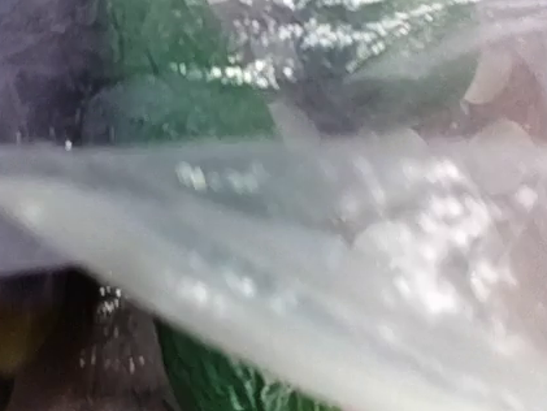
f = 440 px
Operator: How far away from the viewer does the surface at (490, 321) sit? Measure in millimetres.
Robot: ~127 mm
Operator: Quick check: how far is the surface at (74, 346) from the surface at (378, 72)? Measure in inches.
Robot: ~5.7 in
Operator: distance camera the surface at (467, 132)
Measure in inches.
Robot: ~6.2 in
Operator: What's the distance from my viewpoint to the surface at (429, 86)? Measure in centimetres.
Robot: ~16.1 cm
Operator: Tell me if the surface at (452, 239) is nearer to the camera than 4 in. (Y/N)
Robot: N
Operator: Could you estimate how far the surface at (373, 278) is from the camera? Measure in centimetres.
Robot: ~13.2 cm
